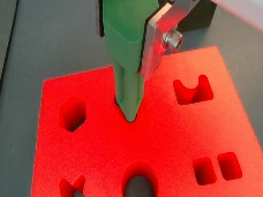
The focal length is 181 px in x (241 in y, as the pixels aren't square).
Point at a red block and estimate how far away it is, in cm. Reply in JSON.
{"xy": [185, 141], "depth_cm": 18.4}
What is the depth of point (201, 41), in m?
0.30
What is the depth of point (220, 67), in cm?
21.8
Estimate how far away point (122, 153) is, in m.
0.18
